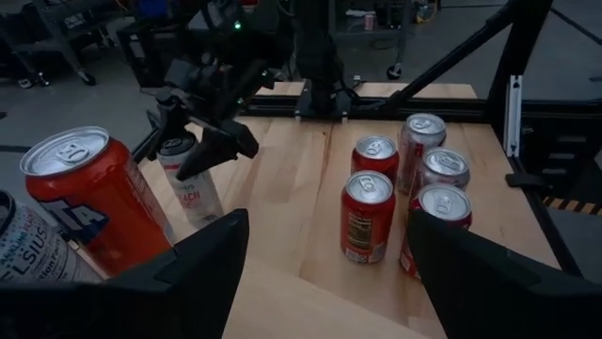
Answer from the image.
Operator: Which way is the white can at column 195, row 191 from the gripper, left or right?
1: left 2: right
Robot: 1
Operator: So is the red can at column 87, row 184 left of the fingers, or right of them?
1: left 2: right
Robot: 1
Operator: Distance from the jaw tips to the red can at column 87, row 184 along the approach axis?
1: 9 centimeters 2: 5 centimeters 3: 3 centimeters 4: 2 centimeters
Robot: 1
Operator: Moving forward 20 centimeters along where it's aimed, does the hand stay short of the white can at column 195, row 191?
1: Yes 2: No
Robot: 1
